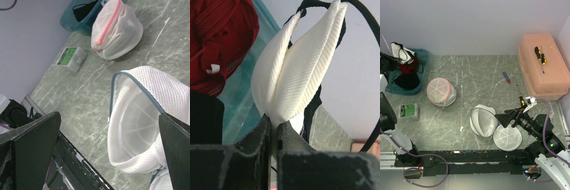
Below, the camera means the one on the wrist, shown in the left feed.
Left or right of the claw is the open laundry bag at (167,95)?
right
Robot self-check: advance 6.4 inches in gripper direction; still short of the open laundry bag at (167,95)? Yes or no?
no
